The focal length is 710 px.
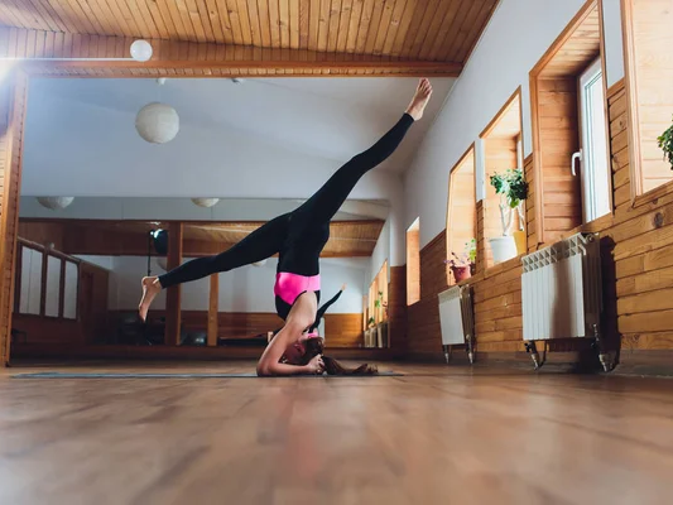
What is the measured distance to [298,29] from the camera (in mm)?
6676

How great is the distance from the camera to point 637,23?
11.4 ft

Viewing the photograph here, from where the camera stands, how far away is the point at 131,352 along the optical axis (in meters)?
11.2

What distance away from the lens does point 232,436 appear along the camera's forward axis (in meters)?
0.97

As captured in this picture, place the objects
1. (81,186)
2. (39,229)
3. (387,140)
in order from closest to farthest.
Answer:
(387,140) → (81,186) → (39,229)

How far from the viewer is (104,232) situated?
1371cm

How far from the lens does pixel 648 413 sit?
4.47ft

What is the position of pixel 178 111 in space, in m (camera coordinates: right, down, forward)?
(-2.29, -2.05, 10.36)

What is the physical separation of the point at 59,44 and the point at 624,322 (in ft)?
20.1

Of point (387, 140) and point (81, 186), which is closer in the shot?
point (387, 140)

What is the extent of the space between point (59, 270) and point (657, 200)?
11687 mm

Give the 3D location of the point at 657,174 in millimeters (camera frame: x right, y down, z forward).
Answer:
(1517, -367, 3372)

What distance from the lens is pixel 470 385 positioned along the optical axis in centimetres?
257

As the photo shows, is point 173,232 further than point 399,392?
Yes

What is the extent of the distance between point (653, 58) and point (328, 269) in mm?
14314

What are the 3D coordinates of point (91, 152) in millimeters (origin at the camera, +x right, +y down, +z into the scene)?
(-3619, -1483, 10534)

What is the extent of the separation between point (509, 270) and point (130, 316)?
34.0 feet

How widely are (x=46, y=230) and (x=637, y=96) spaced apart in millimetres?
12046

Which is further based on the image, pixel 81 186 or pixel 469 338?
pixel 81 186

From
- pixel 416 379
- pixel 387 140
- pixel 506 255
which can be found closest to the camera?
pixel 416 379

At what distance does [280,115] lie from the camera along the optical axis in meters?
9.50

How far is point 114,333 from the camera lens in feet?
46.4

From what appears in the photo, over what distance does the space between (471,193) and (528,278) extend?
2926 mm
